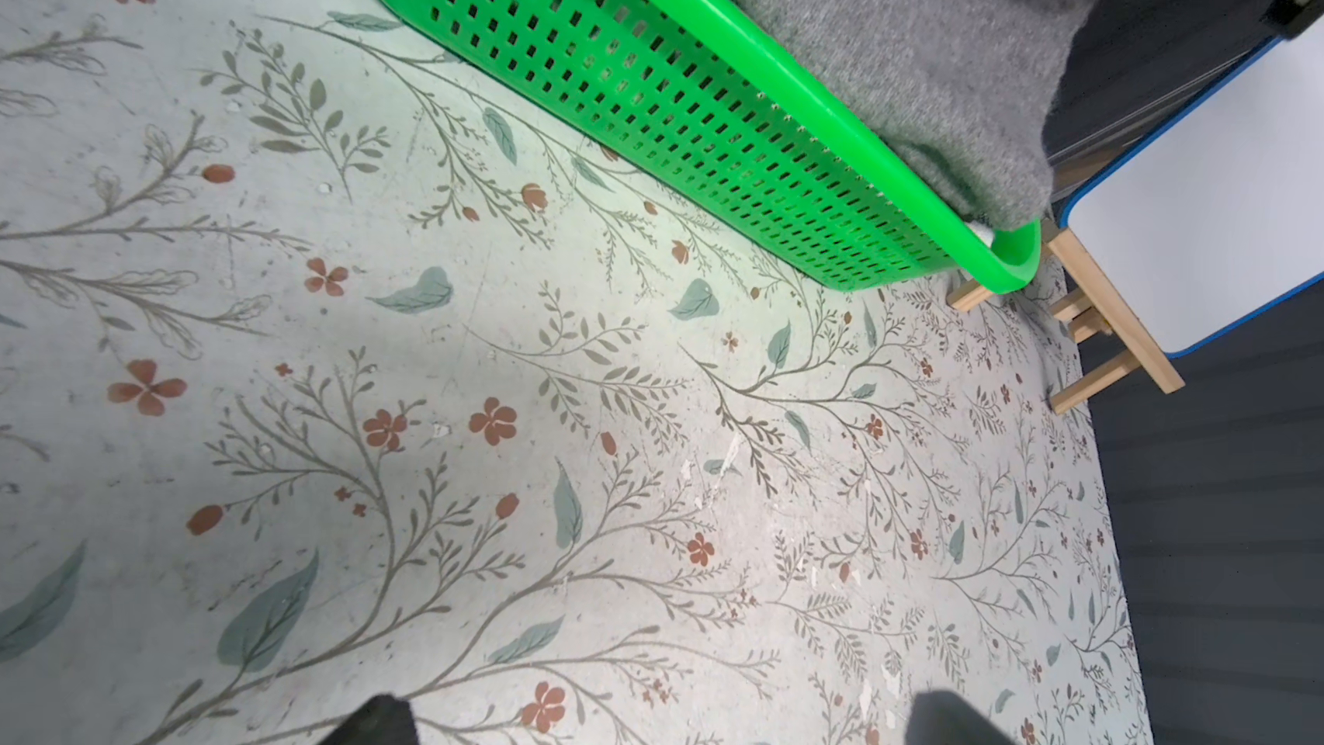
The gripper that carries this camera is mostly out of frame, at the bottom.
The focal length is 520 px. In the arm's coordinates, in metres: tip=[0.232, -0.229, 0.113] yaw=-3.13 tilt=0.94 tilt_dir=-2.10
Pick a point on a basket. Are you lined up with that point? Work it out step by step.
Basket: pixel (591, 33)
Spot straight below the gripper: (482, 661)
Gap right in the picture ≈ 0.000 m
Gap up in the picture ≈ 0.196 m
Picture right, in the arm's axes = (cos(yaw), sin(yaw)) = (cos(-3.13), sin(-3.13)) = (-1.000, -0.012)
Picture up, in the arm's axes = (-sin(yaw), cos(yaw)) = (0.012, -1.000)
Move = gap right * picture right + gap up * picture up = 0.000 * (-1.000, -0.012) + 0.196 * (0.012, -1.000) = (0.002, -0.196) m
New position = tip + move = (0.232, -0.229) + (0.002, -0.196) = (0.234, -0.425) m
Distance to move = sqrt(0.002^2 + (-0.196)^2) = 0.196 m
Lined up (within 0.02 m)? 0.196 >= 0.02, so no
